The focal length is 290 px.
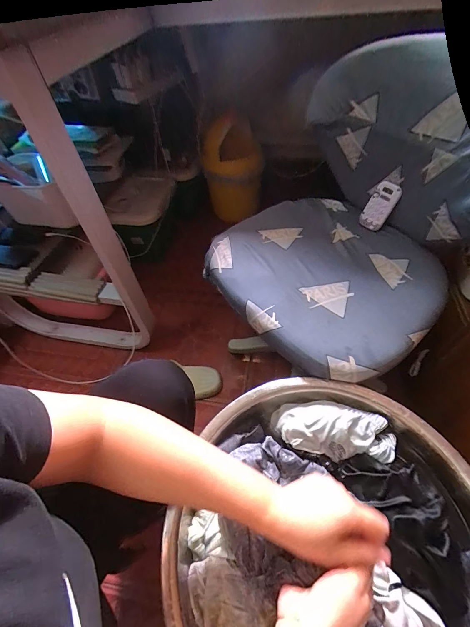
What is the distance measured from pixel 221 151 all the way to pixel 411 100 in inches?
32.98

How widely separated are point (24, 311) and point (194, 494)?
91.0 centimetres

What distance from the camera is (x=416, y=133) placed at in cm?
48.0

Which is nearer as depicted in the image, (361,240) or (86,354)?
(361,240)

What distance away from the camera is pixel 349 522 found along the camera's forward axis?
27.8 cm

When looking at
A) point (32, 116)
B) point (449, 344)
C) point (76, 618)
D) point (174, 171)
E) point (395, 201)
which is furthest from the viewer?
point (174, 171)

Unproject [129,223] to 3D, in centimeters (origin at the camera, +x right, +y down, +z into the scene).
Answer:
(-34.3, -29.3, 95.7)

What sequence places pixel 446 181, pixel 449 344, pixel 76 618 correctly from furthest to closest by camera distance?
1. pixel 449 344
2. pixel 446 181
3. pixel 76 618

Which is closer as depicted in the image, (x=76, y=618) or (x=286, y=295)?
(x=76, y=618)

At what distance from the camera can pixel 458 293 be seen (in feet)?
1.885

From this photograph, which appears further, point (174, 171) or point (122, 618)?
point (174, 171)

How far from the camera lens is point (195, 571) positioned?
34.2cm

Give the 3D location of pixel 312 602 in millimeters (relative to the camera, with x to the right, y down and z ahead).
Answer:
(69, 256, 261)

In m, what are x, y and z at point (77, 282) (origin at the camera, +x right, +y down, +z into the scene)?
(-0.394, -0.077, 0.739)

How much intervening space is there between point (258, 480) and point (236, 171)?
1064 millimetres

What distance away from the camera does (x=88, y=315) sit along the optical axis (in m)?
0.991

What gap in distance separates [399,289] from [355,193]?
0.242m

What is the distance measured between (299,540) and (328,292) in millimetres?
351

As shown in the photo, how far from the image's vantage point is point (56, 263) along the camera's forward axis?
0.754 metres

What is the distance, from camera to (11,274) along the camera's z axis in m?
0.733

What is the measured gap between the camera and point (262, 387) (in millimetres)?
445

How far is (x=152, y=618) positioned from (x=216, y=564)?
38.4 cm

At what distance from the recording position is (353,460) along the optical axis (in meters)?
0.400
